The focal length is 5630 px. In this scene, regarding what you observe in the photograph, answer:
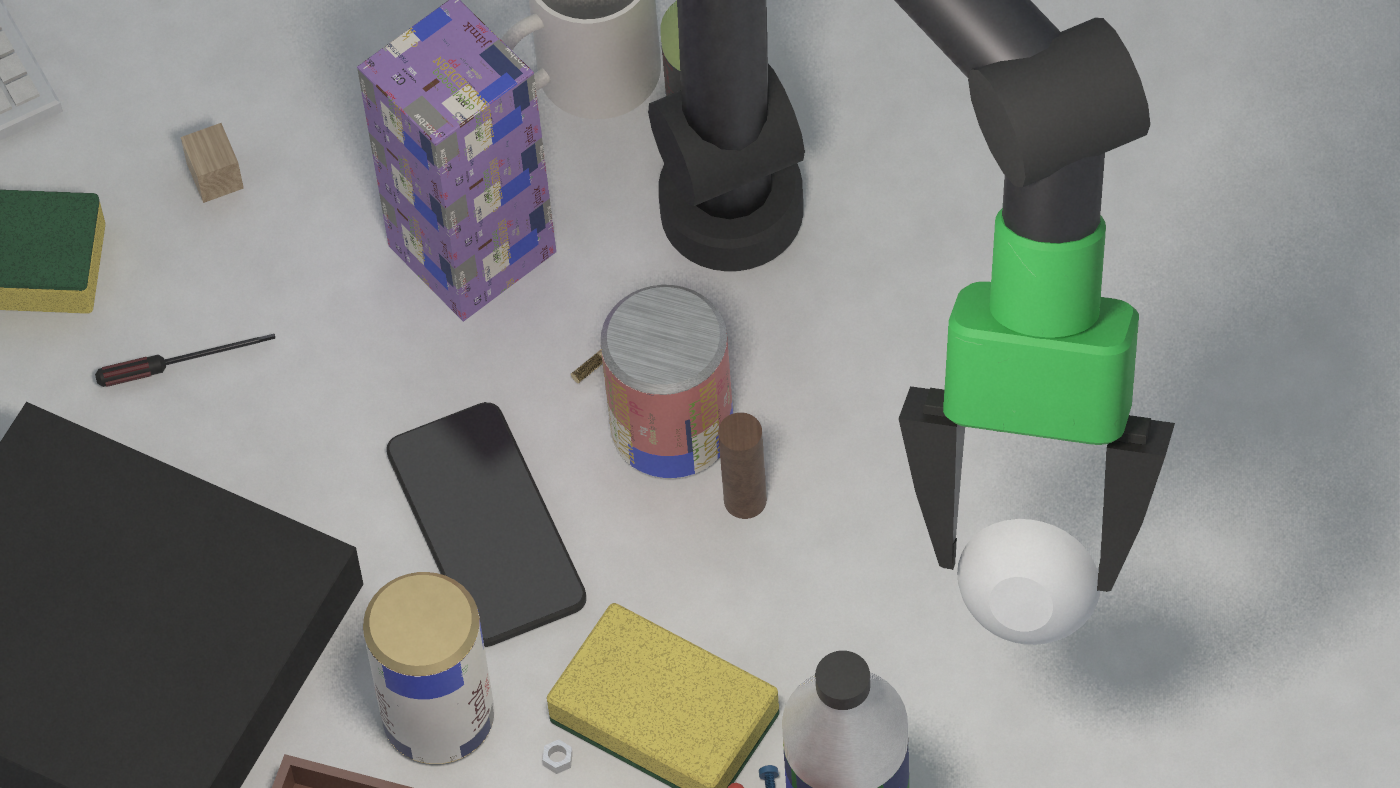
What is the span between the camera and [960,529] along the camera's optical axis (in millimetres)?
3332

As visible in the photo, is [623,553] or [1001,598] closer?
[1001,598]

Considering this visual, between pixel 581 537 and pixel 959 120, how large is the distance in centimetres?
36.8

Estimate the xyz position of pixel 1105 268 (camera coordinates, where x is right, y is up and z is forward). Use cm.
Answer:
(24.6, 7.6, 341.6)

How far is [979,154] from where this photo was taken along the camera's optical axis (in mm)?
3461

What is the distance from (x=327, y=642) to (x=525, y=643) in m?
0.12

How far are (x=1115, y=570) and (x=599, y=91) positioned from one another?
0.56 m

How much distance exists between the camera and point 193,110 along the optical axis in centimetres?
350.1

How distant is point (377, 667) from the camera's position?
318.4 centimetres

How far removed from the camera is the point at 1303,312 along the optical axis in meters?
3.40

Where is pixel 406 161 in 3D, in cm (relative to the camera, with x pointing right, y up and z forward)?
(-17.2, 13.7, 330.7)

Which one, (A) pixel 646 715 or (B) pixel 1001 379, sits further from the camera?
(A) pixel 646 715

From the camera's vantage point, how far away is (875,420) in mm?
3371

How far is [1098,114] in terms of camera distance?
114.29 inches

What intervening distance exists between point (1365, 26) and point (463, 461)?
63.1 cm

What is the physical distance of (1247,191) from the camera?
3439 mm
